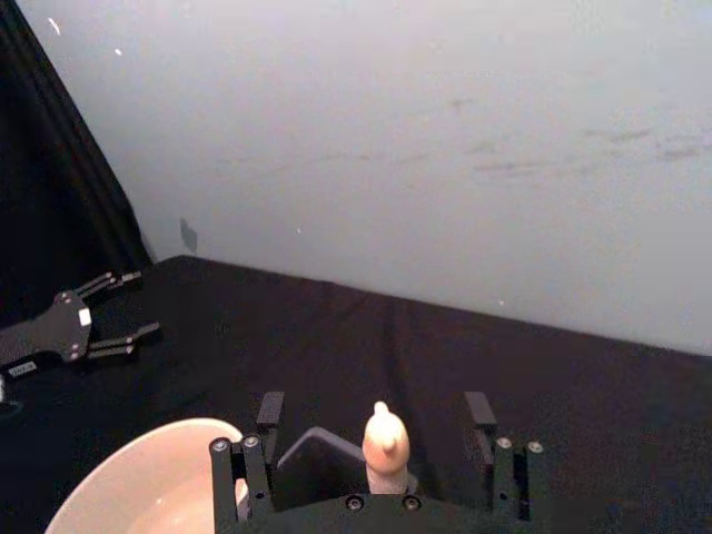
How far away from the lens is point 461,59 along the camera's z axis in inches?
14.10

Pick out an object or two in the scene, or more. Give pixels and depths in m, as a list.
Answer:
- stirring spoon (384, 445): 0.151 m

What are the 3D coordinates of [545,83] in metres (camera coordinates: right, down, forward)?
(0.145, -0.139, 0.328)

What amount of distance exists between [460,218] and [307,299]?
0.243 m

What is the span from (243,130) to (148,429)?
0.379 m

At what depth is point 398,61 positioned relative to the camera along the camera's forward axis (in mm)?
393

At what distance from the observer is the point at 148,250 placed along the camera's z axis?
1015 millimetres

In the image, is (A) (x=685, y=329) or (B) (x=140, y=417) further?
(B) (x=140, y=417)

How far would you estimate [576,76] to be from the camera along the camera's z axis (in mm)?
313

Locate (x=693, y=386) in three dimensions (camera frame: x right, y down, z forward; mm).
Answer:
(252, 88, 321)

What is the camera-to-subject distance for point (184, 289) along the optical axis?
0.733 metres

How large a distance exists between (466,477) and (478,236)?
22.4cm

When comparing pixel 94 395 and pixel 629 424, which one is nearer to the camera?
pixel 629 424

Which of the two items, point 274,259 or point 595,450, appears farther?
point 274,259

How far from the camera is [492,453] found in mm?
137

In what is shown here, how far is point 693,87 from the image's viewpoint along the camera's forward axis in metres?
0.277

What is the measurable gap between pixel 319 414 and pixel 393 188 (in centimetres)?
24.2

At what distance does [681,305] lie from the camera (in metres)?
0.346
